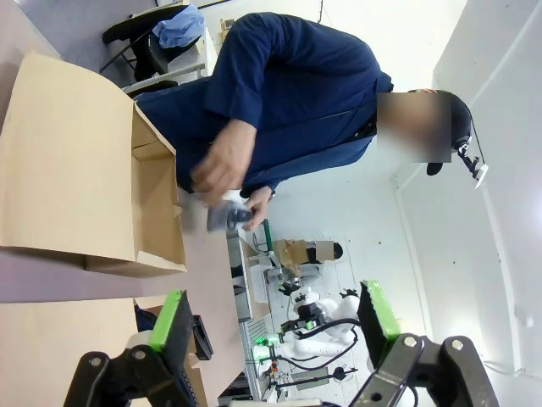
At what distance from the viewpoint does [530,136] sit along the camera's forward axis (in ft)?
4.520

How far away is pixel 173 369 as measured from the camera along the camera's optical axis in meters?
0.099

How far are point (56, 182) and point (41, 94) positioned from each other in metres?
0.103

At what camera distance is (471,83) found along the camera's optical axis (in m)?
1.902

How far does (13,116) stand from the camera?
218 mm

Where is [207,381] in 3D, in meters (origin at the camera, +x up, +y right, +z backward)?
(-0.432, -0.159, -0.672)

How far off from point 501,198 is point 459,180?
23.02 inches

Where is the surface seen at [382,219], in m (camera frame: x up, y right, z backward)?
(-0.138, 1.380, -3.632)

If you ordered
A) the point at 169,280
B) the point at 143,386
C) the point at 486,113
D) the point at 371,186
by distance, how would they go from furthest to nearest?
the point at 371,186
the point at 486,113
the point at 169,280
the point at 143,386

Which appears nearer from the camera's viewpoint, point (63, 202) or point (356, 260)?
point (63, 202)

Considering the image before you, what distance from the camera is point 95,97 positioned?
12.61 inches

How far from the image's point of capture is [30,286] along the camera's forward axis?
24.5 centimetres

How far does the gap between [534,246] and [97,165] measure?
222.7cm

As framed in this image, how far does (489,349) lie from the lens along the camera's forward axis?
1.904 m

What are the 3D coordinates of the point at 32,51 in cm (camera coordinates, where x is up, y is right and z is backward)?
(20.2, -30.7, -27.0)

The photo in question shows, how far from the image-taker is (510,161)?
5.335ft

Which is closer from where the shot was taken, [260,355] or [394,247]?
[260,355]

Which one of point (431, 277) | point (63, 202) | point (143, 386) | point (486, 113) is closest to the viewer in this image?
point (143, 386)

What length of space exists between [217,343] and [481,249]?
2.251 m

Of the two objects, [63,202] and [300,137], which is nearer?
[63,202]

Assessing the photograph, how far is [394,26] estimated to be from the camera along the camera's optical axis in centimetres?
199.8

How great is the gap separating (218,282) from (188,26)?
1301mm

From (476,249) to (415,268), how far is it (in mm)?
1229
